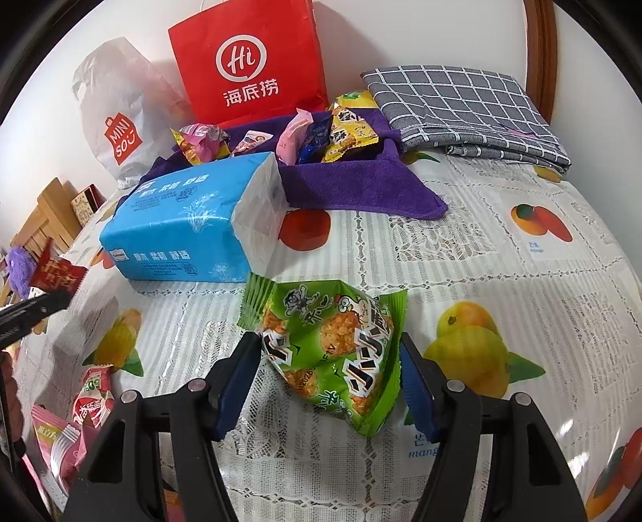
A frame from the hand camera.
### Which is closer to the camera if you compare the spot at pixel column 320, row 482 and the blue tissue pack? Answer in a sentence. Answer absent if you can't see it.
Looking at the spot at pixel column 320, row 482 and the blue tissue pack, what sits nearer the lens is the spot at pixel column 320, row 482.

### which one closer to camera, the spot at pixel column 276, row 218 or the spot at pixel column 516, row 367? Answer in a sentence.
In the depth comparison of the spot at pixel column 276, row 218 and the spot at pixel column 516, row 367, the closer one is the spot at pixel column 516, row 367.

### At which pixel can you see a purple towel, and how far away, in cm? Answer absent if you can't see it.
column 361, row 185, 18.4cm

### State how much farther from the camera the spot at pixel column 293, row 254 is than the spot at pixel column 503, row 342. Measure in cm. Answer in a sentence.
The depth gap between the spot at pixel column 503, row 342 and the farther spot at pixel column 293, row 254 is 6.4cm.

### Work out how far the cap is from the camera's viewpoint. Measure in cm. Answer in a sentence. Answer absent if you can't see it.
absent

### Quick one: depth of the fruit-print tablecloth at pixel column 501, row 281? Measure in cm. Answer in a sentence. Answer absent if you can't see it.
The estimated depth of the fruit-print tablecloth at pixel column 501, row 281 from the camera is 13.4cm.

